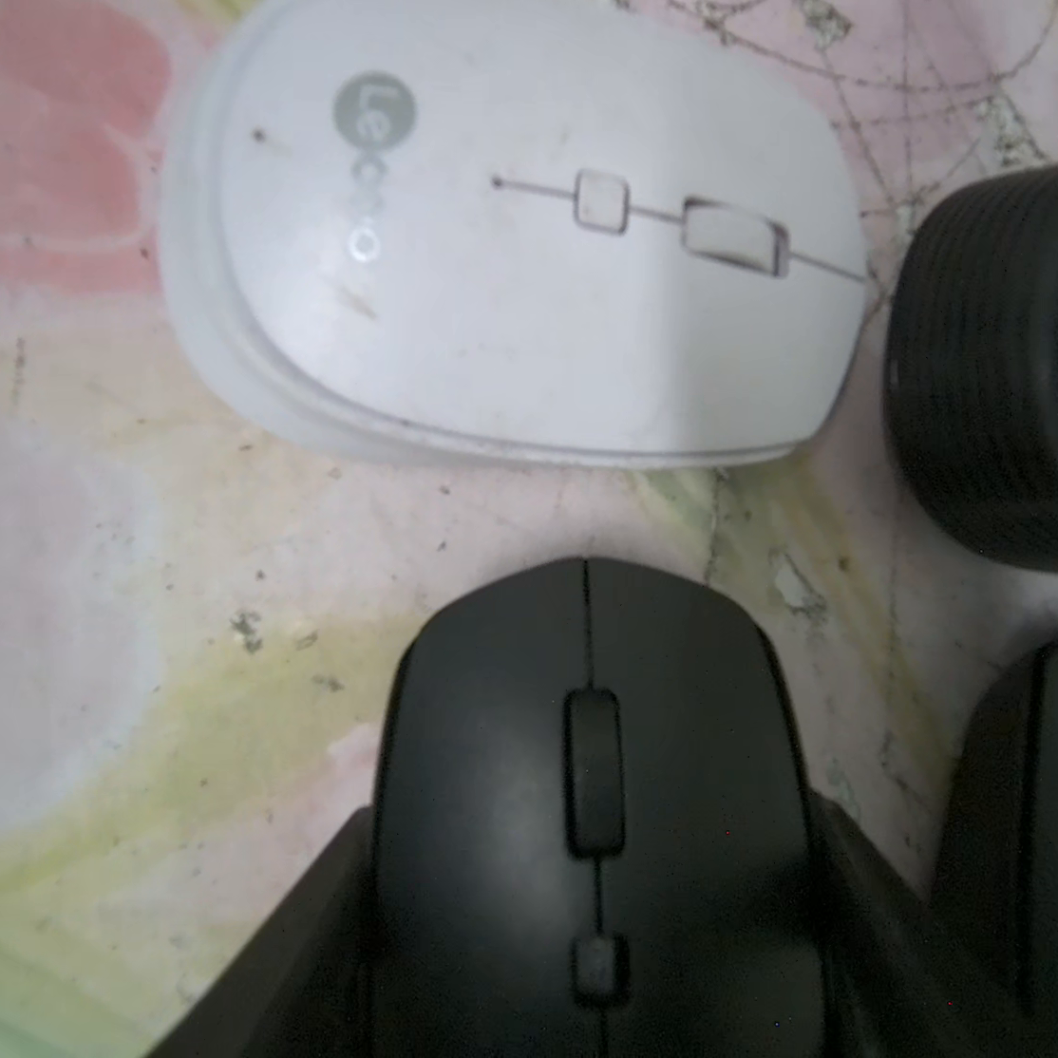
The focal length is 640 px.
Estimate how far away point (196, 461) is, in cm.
9.9
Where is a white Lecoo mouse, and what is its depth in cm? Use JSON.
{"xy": [512, 236], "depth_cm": 7.5}
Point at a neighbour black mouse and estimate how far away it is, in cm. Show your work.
Pixel: (594, 881)
Edges: (374, 807), (804, 807)
Span in the image = 804 − 374 = 430 px
Real span ≈ 5.2 cm
Distance from the camera = focal length × real span / span in the image = 640 × 5.2 / 430 = 7.7 cm
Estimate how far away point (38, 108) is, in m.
0.10
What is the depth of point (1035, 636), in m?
0.11
